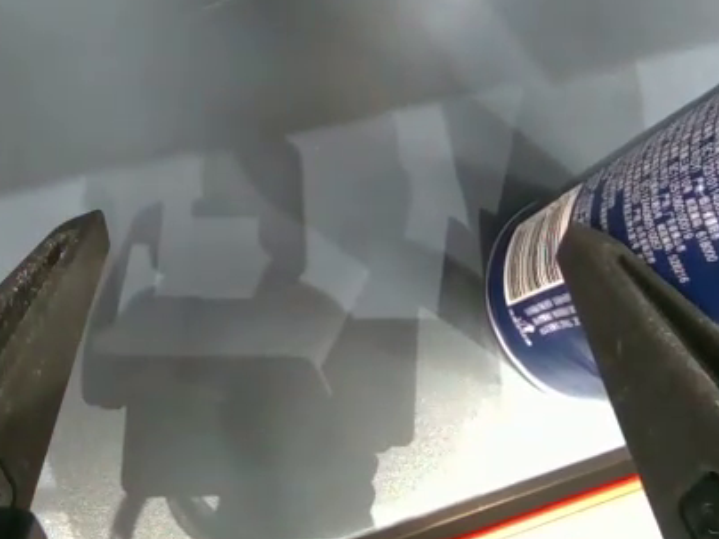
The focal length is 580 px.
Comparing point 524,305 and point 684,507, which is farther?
point 524,305

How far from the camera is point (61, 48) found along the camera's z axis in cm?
17.0

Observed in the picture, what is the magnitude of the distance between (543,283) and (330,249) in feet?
0.195

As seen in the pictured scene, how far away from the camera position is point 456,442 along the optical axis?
0.561 ft

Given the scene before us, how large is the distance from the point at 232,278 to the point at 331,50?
0.082 meters

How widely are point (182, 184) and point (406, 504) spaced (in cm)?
11.2

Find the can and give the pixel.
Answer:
(714,210)

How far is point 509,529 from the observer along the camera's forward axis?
16.9 centimetres

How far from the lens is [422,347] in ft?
0.573

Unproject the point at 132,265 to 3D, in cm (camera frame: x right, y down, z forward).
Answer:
(-6.5, -0.1, 16.1)

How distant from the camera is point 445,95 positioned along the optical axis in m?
0.195

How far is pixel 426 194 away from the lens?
18.6cm

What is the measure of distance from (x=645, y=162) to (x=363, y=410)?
0.304 feet

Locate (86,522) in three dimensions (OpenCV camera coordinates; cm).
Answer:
(-7.1, 6.6, 14.4)

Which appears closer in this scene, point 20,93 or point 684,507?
point 684,507

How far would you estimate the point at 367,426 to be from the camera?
0.166m

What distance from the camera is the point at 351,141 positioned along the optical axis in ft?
0.605

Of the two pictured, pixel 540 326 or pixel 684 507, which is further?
pixel 540 326
